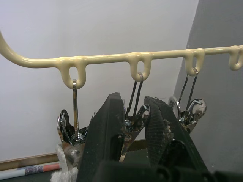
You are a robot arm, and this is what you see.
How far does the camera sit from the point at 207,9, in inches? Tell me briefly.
The point at 207,9 lies at roughly 24 inches from the camera.
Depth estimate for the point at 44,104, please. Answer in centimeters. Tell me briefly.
The point at 44,104 appears at a camera distance of 63 centimeters.
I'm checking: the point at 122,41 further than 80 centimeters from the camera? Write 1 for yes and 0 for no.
0
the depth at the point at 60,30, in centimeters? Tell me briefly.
The point at 60,30 is at a depth of 50 centimeters.
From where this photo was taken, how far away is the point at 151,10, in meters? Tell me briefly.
Seen from the camera, the point at 151,10 lies at a depth of 0.57 meters.
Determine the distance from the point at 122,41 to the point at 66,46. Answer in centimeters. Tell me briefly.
From the point at 122,41 to the point at 66,46 it is 21 centimeters.
